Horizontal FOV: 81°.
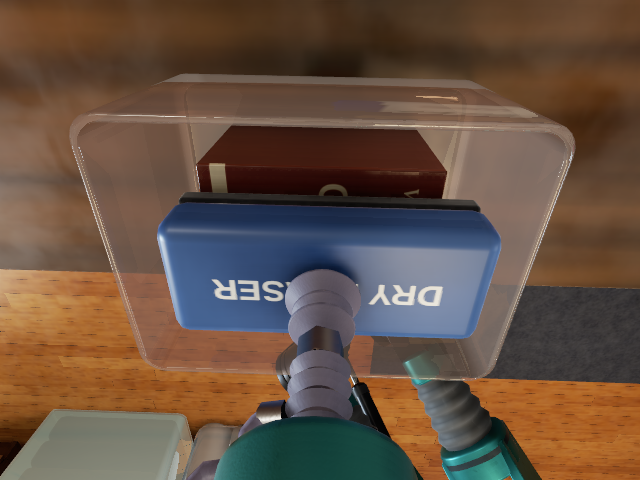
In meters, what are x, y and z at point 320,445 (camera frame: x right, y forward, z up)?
(0.000, 0.062, -0.034)

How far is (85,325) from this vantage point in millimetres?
1267

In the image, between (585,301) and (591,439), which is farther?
(591,439)

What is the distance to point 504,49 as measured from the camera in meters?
0.171

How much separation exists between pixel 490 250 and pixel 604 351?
1496 millimetres

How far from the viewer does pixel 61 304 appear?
1.221 m

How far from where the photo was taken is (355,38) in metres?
0.171

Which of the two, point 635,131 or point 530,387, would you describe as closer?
point 635,131

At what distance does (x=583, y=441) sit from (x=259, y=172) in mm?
1959

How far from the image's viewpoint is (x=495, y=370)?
1318 millimetres

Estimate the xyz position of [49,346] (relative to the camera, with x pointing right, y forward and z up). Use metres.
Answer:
(-0.953, 1.324, -0.375)

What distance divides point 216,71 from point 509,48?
13.6 cm

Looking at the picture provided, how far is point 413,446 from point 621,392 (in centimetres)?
79.7

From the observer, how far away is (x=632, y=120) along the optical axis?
18.6 centimetres

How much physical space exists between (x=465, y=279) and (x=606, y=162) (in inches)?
5.41

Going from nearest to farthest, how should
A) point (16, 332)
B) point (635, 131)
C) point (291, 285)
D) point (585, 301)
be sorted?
point (291, 285), point (635, 131), point (585, 301), point (16, 332)

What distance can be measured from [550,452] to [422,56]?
76.12 inches

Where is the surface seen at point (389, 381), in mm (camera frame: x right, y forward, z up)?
(253, 1370, -515)

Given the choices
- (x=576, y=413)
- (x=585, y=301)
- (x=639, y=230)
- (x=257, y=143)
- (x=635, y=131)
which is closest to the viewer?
(x=257, y=143)

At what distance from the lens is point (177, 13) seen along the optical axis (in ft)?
0.550

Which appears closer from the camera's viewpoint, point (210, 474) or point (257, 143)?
point (210, 474)

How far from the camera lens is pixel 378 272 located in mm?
122

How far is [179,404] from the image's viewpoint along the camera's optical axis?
4.835 ft
